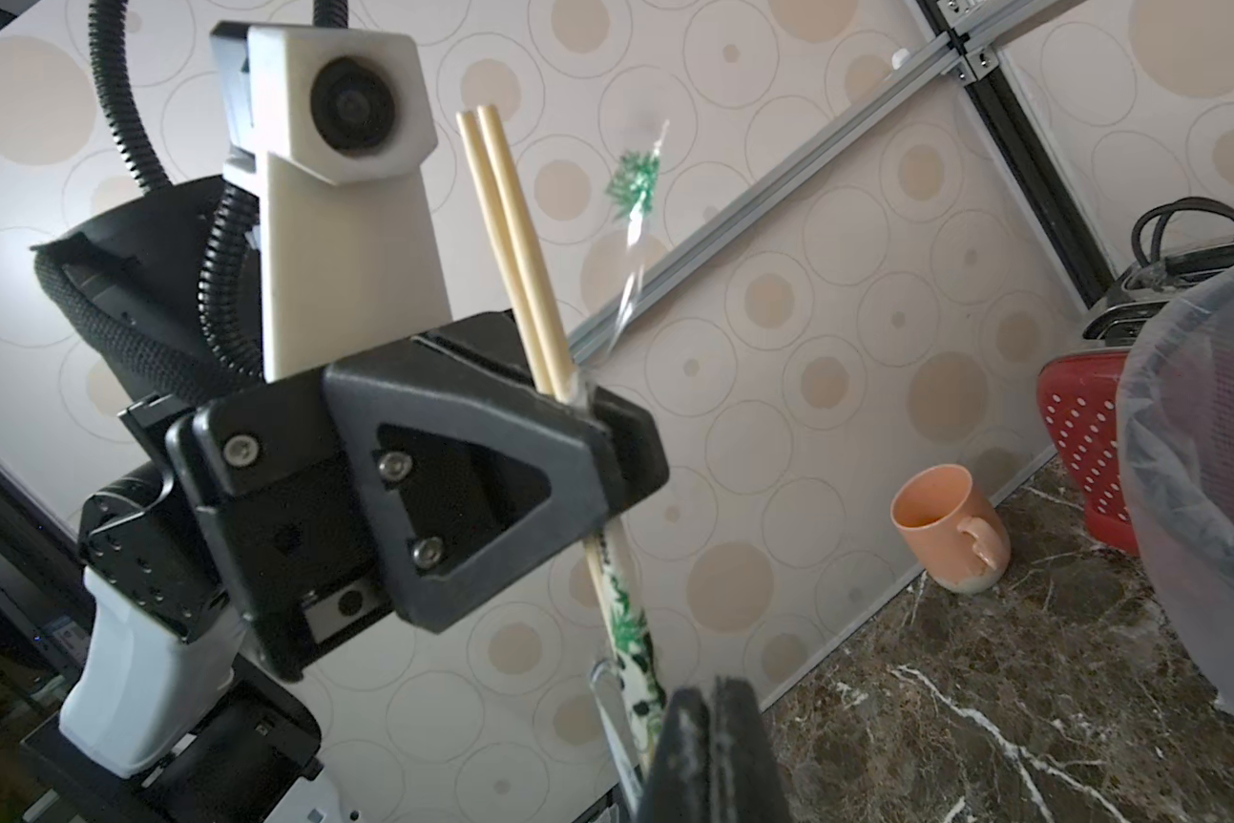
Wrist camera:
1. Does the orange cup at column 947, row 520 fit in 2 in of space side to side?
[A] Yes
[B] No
[B] No
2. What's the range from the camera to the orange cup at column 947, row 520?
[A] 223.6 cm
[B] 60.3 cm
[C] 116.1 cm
[B] 60.3 cm
